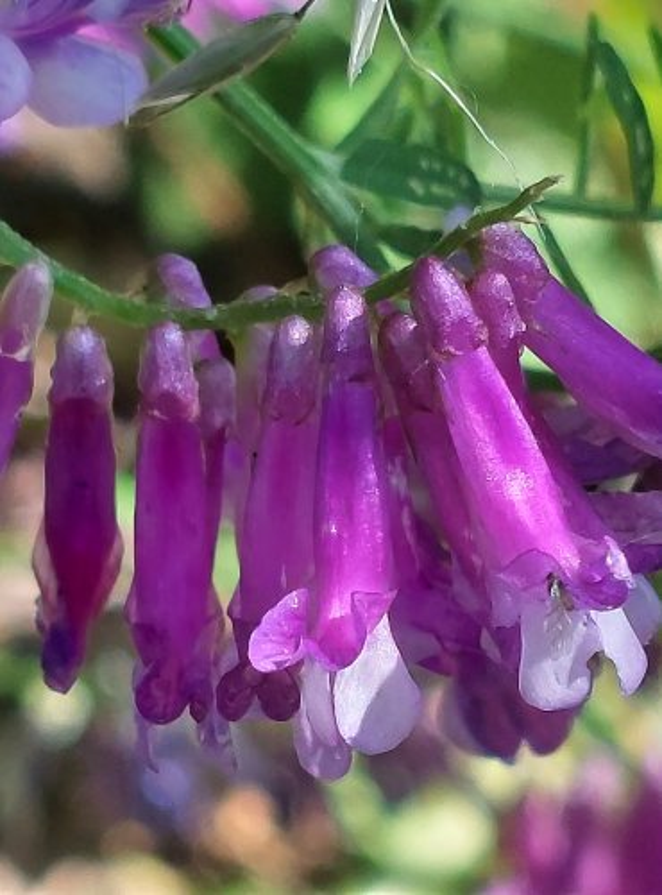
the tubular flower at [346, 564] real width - 0.4 centimetres.
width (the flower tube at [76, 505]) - 0.2 centimetres.
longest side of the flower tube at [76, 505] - 1.3 centimetres.
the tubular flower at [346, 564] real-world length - 1.6 centimetres.
